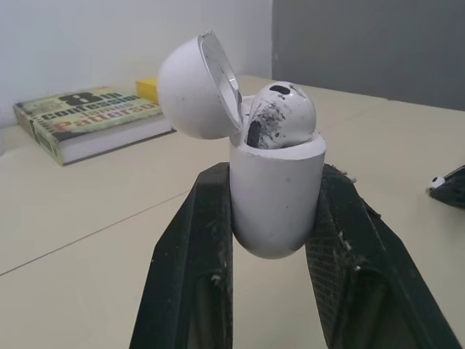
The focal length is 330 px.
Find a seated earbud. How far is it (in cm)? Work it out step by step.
Position in the image: (282, 111)
Edges: (249, 112), (316, 120)
Size in pixels = √((316 - 249)² + (120 - 112)²) = 67 px
Actual size ≈ 1.4 cm
Depth = focal length × actual size / size in pixels = 330 × 1.4 / 67 = 6.9 cm
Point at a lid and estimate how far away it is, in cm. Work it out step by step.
Position in the image: (199, 98)
Edges: (178, 47), (218, 137)
Size in pixels = √((218 - 178)² + (137 - 47)²) = 98 px
Actual size ≈ 2.0 cm
Depth = focal length × actual size / size in pixels = 330 × 2.0 / 98 = 6.7 cm
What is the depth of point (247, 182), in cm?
6.9
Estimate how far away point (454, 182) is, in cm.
28.1
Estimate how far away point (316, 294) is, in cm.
7.6
